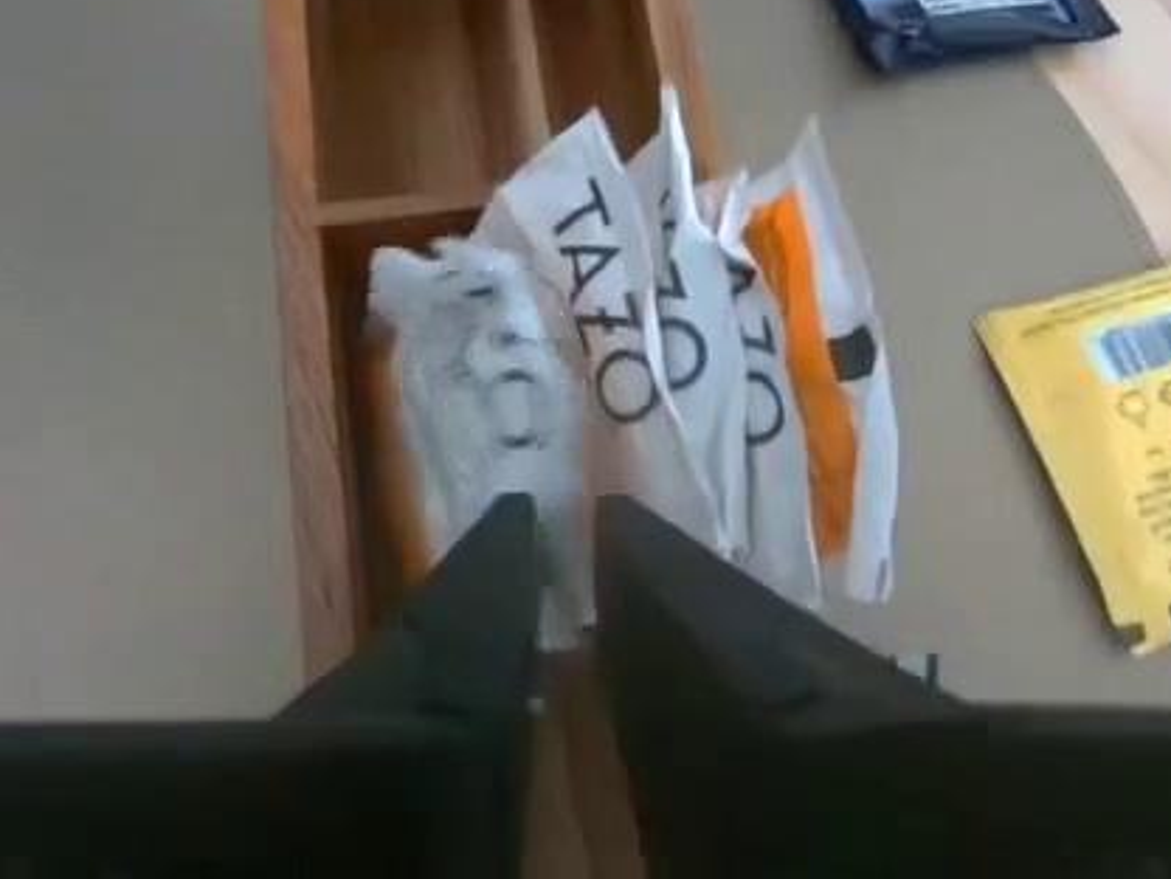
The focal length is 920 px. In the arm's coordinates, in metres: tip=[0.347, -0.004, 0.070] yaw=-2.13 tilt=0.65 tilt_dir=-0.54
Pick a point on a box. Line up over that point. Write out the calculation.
Box: at (302, 288)
Spot straight below the gripper: (543, 580)
Error right in the image ≈ -0.041 m
Error up in the image ≈ 0.044 m
Image right, in the arm's axes = (cos(yaw), sin(yaw)) = (cos(-2.13), sin(-2.13)) = (-0.531, -0.848)
Image up, in the arm's axes = (-sin(yaw), cos(yaw)) = (0.848, -0.531)
Move = error right * image right + error up * image up = -0.041 * (-0.531, -0.848) + 0.044 * (0.848, -0.531) = (0.059, 0.011) m
Goal = tip + move = (0.347, -0.004) + (0.059, 0.011) = (0.406, 0.007) m
Length of the move = sqrt(0.059^2 + 0.011^2) = 0.060 m
Already lined up (within 0.02 m)? 0.060 >= 0.02, so no
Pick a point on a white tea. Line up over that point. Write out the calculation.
White tea: at (648, 345)
Spot straight below the gripper: (543, 580)
Error right in the image ≈ 0.011 m
Error up in the image ≈ 0.024 m
Image right, in the arm's axes = (cos(yaw), sin(yaw)) = (cos(-2.13), sin(-2.13)) = (-0.531, -0.848)
Image up, in the arm's axes = (-sin(yaw), cos(yaw)) = (0.848, -0.531)
Move = error right * image right + error up * image up = 0.011 * (-0.531, -0.848) + 0.024 * (0.848, -0.531) = (0.015, -0.022) m
Goal = tip + move = (0.347, -0.004) + (0.015, -0.022) = (0.362, -0.026) m
Length of the move = sqrt(0.015^2 + (-0.022)^2) = 0.027 m
Already lined up (within 0.02 m)? 0.027 >= 0.02, so no
